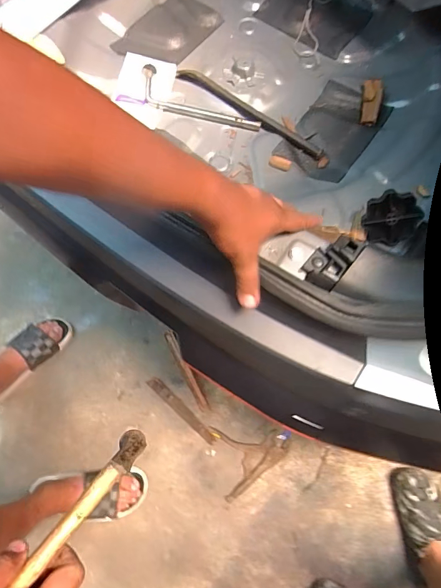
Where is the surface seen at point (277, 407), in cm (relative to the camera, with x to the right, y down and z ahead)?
(8.1, 16.2, 54.1)

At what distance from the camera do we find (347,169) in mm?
704

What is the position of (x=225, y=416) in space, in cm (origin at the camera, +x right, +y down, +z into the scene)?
(1.2, 32.0, 99.6)

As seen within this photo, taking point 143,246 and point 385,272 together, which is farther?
point 143,246

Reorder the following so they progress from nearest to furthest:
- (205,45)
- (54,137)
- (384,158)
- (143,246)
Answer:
(54,137)
(143,246)
(384,158)
(205,45)

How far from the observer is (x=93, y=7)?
80.6 cm

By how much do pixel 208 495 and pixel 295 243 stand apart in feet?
2.48

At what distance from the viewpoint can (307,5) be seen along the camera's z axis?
83.7 centimetres

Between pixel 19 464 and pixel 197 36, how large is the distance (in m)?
1.13

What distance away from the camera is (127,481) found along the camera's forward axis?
0.92 metres

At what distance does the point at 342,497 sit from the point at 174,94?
100.1cm

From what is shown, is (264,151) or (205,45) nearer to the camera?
(264,151)

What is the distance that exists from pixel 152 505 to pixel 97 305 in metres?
0.56

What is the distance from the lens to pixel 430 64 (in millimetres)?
715

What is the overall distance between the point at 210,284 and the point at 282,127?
429mm

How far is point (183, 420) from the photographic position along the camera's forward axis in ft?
3.29

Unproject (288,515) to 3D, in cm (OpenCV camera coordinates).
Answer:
(16.5, 53.5, 91.8)

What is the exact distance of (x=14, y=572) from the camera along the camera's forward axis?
31.6 cm

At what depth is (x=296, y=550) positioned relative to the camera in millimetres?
890

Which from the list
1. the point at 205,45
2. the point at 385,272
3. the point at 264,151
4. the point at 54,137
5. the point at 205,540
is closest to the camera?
the point at 54,137

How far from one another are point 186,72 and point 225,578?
1.14m

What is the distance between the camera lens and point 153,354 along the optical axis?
3.453 feet

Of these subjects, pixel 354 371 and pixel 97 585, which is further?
pixel 97 585
